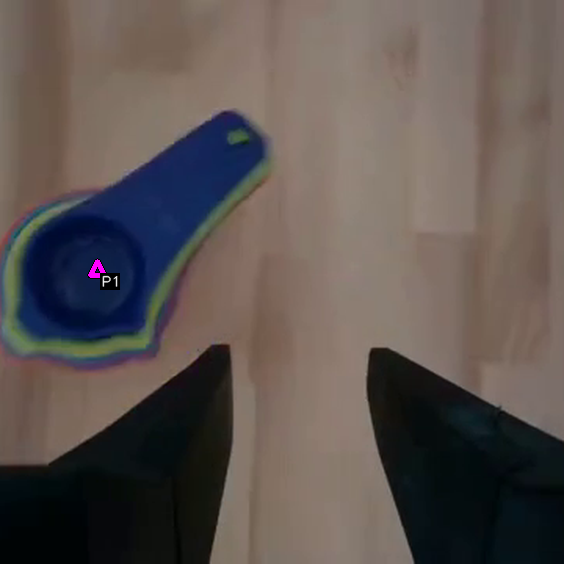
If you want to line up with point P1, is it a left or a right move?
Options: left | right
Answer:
left
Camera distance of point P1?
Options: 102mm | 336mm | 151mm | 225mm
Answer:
225mm
